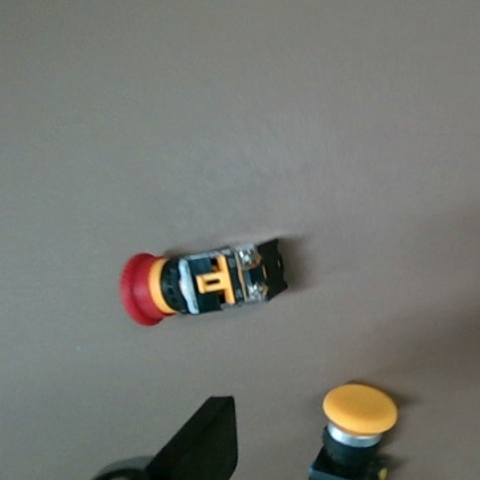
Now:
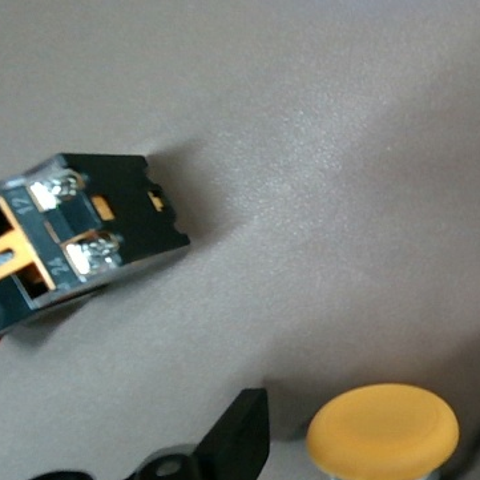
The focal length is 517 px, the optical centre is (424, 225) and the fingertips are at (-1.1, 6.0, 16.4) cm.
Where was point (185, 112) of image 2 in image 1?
[305, 222]
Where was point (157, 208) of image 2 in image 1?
[279, 267]
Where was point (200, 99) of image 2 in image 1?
[315, 218]
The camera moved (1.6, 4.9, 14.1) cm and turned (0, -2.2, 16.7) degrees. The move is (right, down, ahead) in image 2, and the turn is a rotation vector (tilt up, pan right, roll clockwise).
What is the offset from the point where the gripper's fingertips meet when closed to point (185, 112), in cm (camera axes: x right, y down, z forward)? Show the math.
Same point in image 1: (305, 222)
Lens distortion: small
Without the rotation = (305, 222) rotated by (0, 2.2, -16.7) degrees = (330, 253)
Disparity in x = 330 - 185 = 145 px
Pixels from centre = 330 - 424 = -94 px
Depth = (focal length * move right - pixels from centre * move ahead) / disparity = (517 * 1.6 - (-94) * 14.1) / 145 = (827.2 - (-1325.4)) / 145 = 2152.6 / 145 = 14.8 cm
Right of the camera = (x - centre x) * depth / focal length = (185 - 424) * 14.8 / 517 = -6.8 cm
Down from the camera = (y - centre y) * depth / focal length = (112 - 225) * 14.8 / 517 = -3.2 cm
Offset = (right, down, depth) - fingertips = (-6.8, -3.2, 14.8) - (-1.1, 6.0, 16.4) = (-5.7, -9.2, -1.6) cm
Between the fingers? no
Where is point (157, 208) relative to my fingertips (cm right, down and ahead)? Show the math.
Same point in image 1: (279, 267)
Lens distortion: small
Without the rotation = (279, 267) rotated by (0, 2.2, -16.7) degrees = (318, 303)
Disparity in x = 318 - 157 = 161 px
Pixels from centre = 318 - 424 = -106 px
Depth = (focal length * move right - pixels from centre * move ahead) / disparity = (517 * 1.6 - (-106) * 14.1) / 161 = (827.2 - (-1494.6)) / 161 = 2321.8 / 161 = 14.4 cm
Right of the camera = (x - centre x) * depth / focal length = (157 - 424) * 14.4 / 517 = -7.4 cm
Down from the camera = (y - centre y) * depth / focal length = (208 - 225) * 14.4 / 517 = -0.5 cm
Offset = (right, down, depth) - fingertips = (-7.4, -0.5, 14.4) - (-1.1, 6.0, 16.4) = (-6.3, -6.5, -2.0) cm
Between the fingers? no
